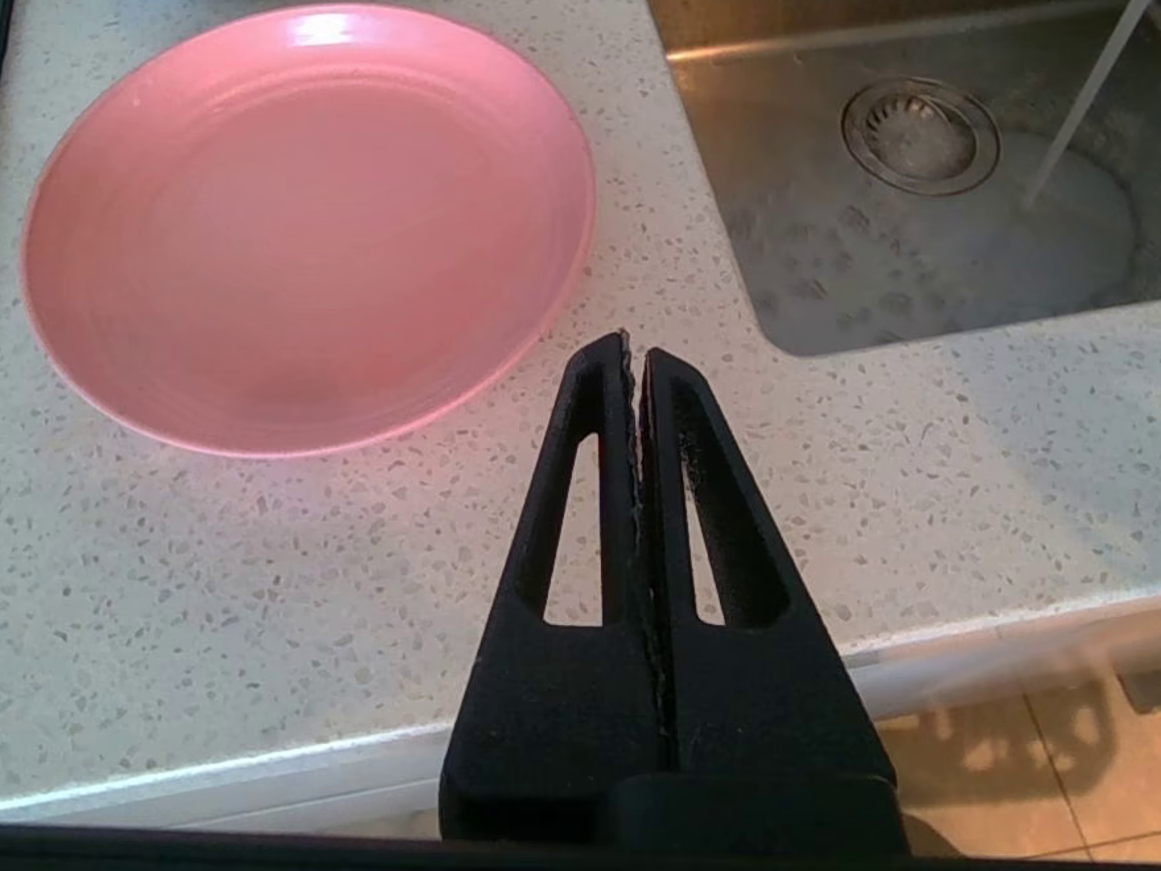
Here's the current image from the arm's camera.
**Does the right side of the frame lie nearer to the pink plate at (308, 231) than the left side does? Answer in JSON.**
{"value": "no"}

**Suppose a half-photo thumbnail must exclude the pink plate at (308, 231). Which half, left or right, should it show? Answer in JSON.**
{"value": "right"}

